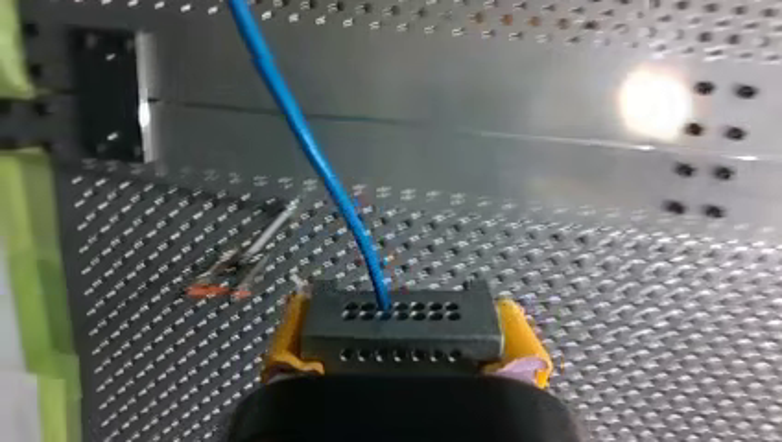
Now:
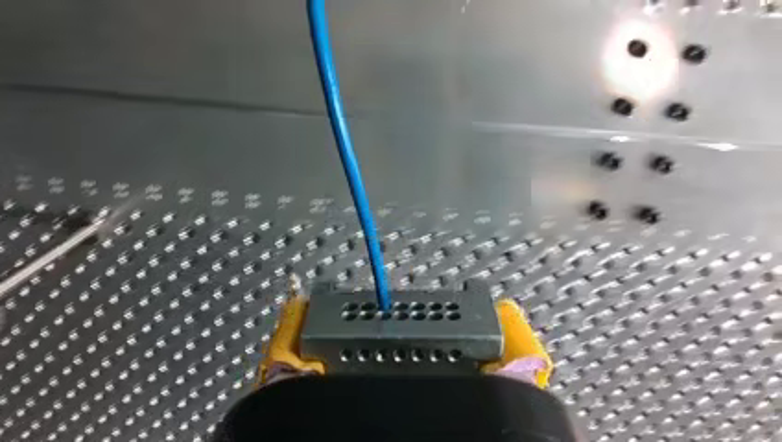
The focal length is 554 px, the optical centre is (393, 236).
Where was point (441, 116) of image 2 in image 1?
[561, 133]
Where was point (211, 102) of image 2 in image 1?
[388, 119]
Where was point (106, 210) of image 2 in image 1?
[297, 200]
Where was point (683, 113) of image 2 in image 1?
[739, 134]
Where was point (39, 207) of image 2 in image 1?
[245, 196]
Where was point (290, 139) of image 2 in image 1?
[444, 148]
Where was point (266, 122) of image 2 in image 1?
[427, 135]
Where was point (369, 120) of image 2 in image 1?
[506, 135]
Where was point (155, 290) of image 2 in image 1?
[324, 264]
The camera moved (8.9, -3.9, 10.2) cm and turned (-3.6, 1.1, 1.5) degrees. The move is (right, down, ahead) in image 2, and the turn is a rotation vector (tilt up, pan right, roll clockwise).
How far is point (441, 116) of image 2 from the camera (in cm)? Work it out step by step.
Same point in image 1: (561, 133)
Lens distortion: small
With the camera's turn undone = (561, 133) rotated by (3.6, -1.1, -1.5) degrees = (548, 93)
Disparity in x = 548 - 441 = 107 px
Pixels from centre = 548 - 393 = 155 px
Depth = (focal length * move right - pixels from centre * move ahead) / disparity = (554 * 8.9 - 155 * 10.2) / 107 = (4930.6 - 1581) / 107 = 3349.6 / 107 = 31.3 cm
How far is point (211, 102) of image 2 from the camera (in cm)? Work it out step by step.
Same point in image 1: (388, 119)
Lens distortion: small
With the camera's turn undone = (388, 119) rotated by (3.6, -1.1, -1.5) degrees = (374, 82)
Disparity in x = 374 - 211 = 163 px
Pixels from centre = 374 - 393 = -19 px
Depth = (focal length * move right - pixels from centre * move ahead) / disparity = (554 * 8.9 - (-19) * 10.2) / 163 = (4930.6 - (-193.8)) / 163 = 5124.4 / 163 = 31.4 cm
